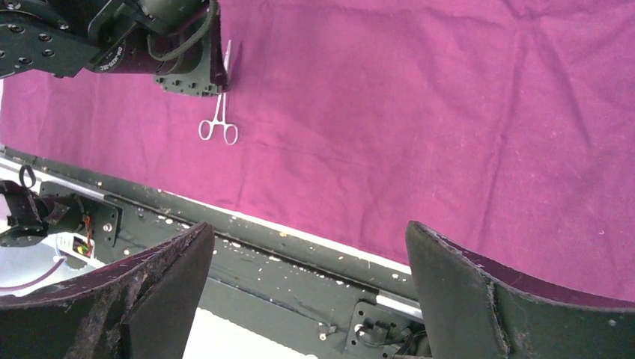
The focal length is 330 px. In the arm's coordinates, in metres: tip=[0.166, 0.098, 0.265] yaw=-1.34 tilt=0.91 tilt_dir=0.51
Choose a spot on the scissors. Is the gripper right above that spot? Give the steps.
Scissors: at (215, 123)
Going straight down, the gripper lands at: (383, 197)
Error right in the picture ≈ -0.239 m
Error up in the picture ≈ 0.101 m
Picture right, in the arm's axes = (cos(yaw), sin(yaw)) = (cos(-1.34), sin(-1.34)) = (0.229, -0.973)
Picture up, in the arm's axes = (-sin(yaw), cos(yaw)) = (0.973, 0.229)
Move = error right × picture right + error up × picture up = -0.239 × (0.229, -0.973) + 0.101 × (0.973, 0.229) = (0.044, 0.256) m
Target = tip + move = (0.166, 0.098) + (0.044, 0.256) = (0.210, 0.354) m
Length of the move = √(0.044² + 0.256²) = 0.260 m
Lined up (within 0.02 m)? 0.260 ≥ 0.02, so no
